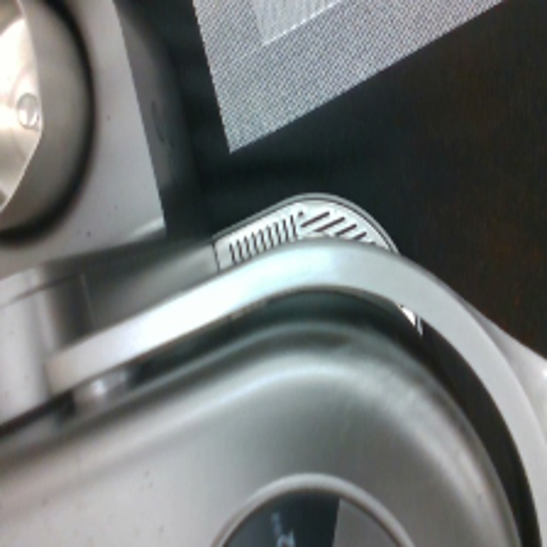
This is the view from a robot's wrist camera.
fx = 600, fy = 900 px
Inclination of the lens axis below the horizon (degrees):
85
